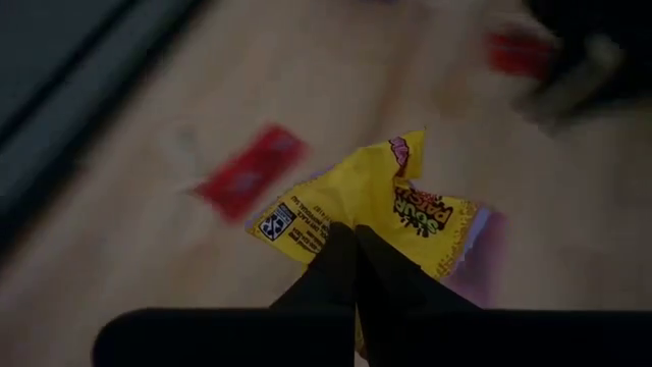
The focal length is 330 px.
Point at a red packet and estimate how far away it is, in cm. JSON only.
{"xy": [240, 179], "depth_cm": 33.7}
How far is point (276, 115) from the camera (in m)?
0.36
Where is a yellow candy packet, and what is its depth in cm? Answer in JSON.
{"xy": [363, 194], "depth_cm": 12.1}
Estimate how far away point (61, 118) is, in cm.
34.9
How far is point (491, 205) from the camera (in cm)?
33.8
